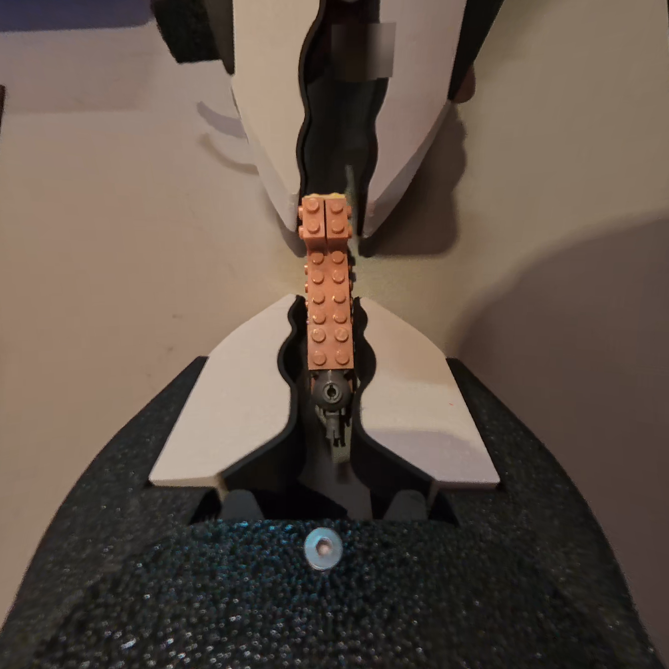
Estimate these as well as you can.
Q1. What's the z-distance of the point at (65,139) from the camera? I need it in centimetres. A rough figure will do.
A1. The point at (65,139) sits 17 centimetres from the camera.

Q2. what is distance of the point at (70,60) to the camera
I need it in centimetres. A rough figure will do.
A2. The estimated depth of the point at (70,60) from the camera is 18 centimetres.

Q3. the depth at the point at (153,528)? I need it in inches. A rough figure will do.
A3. From where the picture was taken, the point at (153,528) is about 2 inches away.

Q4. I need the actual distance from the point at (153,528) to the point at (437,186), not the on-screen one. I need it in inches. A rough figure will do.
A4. From the point at (153,528) to the point at (437,186) it is 7 inches.

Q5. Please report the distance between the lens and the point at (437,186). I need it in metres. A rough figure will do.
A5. The point at (437,186) is at a depth of 0.16 metres.

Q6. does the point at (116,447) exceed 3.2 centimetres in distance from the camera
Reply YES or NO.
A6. YES

